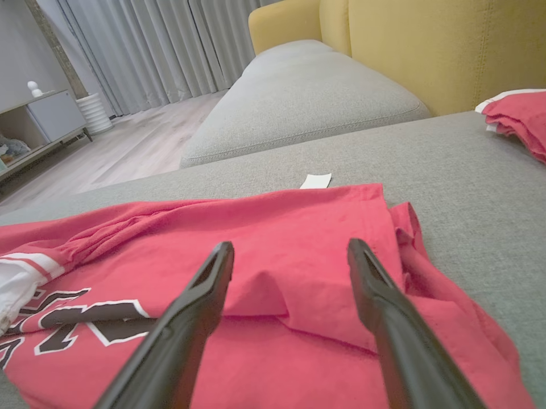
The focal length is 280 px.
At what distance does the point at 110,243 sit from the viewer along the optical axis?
22.4 centimetres

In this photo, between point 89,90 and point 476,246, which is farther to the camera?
point 89,90

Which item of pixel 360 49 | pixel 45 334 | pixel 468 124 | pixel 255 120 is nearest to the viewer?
pixel 45 334

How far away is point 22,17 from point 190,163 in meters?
3.382

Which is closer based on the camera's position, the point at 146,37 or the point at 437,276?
the point at 437,276

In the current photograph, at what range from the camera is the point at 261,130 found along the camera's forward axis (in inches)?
23.55

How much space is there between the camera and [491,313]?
0.133 metres

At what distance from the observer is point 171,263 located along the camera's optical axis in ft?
0.634

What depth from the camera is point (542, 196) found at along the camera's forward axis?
18.9 cm

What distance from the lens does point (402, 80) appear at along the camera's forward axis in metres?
0.738

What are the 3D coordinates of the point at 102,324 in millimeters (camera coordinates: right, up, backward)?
(-101, -71, -163)

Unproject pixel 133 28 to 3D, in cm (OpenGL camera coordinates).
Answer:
(-154.3, 196.1, -329.4)

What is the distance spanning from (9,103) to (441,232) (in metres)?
3.295

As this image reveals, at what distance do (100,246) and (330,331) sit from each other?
194 mm

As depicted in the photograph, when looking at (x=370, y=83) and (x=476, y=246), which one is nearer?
(x=476, y=246)

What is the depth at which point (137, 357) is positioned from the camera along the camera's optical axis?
0.064 m

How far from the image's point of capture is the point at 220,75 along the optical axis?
350.8 cm

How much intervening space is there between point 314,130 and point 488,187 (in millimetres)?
394

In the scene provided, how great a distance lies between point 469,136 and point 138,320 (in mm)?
346

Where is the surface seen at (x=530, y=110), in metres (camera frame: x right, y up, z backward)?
(0.221, 0.082, -0.231)

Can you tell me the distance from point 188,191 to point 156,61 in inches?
147.20

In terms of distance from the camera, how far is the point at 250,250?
18.0 centimetres

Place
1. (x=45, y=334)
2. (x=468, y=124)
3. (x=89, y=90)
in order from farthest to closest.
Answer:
(x=89, y=90), (x=468, y=124), (x=45, y=334)
